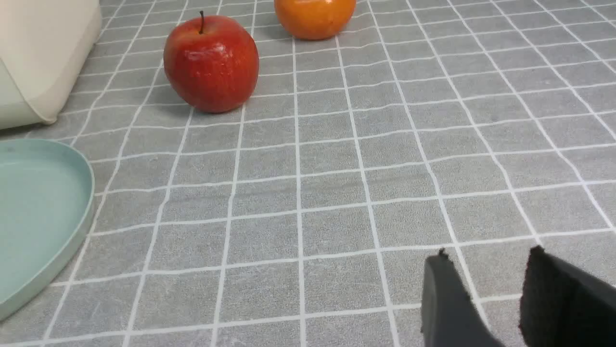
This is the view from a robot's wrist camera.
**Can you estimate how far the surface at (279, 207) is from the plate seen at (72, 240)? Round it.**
about 5 inches

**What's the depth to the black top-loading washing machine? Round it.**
no black top-loading washing machine in view

